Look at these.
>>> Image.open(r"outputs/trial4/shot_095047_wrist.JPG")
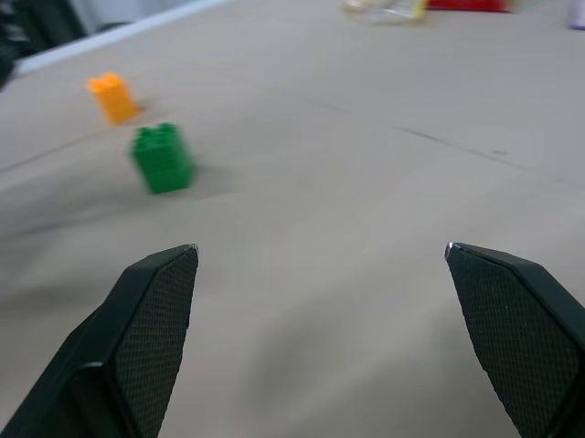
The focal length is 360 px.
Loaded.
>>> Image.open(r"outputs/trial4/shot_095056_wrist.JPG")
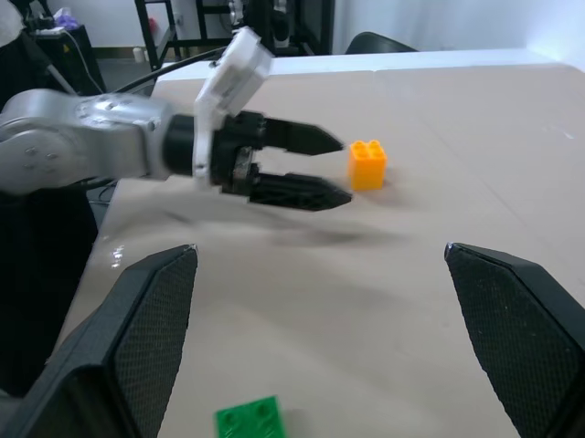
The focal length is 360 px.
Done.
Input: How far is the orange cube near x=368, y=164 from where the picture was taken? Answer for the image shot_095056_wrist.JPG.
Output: The depth is 0.344 metres.
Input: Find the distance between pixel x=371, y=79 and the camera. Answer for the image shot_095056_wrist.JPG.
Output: Estimated at 0.628 metres.
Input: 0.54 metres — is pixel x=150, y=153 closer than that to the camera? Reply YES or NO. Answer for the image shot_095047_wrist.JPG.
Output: YES
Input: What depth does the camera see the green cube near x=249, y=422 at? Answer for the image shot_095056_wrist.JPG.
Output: Its depth is about 0.166 metres.
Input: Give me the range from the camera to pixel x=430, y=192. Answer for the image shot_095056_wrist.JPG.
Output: Close to 0.353 metres.
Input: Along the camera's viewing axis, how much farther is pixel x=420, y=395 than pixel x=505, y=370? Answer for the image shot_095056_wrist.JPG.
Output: Roughly 0.123 metres.
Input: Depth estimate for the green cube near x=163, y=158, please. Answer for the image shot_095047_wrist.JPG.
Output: Roughly 0.239 metres.
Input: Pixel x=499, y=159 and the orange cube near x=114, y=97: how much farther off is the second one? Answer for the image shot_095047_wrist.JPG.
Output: 0.135 metres more distance.
